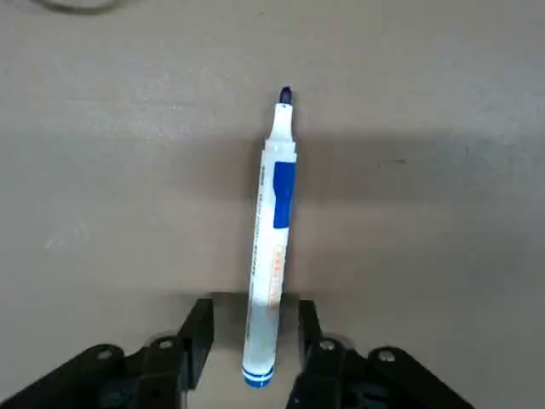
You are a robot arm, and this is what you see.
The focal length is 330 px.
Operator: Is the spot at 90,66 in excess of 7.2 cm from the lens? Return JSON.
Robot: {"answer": true}
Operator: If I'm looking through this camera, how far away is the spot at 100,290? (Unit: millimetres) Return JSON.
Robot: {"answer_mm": 160}
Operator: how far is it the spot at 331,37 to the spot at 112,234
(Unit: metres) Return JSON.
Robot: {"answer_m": 0.131}
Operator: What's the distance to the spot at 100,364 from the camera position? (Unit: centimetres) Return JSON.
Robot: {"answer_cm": 9.7}
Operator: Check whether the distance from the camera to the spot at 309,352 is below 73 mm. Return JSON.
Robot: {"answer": false}
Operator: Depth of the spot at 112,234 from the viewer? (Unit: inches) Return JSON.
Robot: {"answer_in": 6.1}
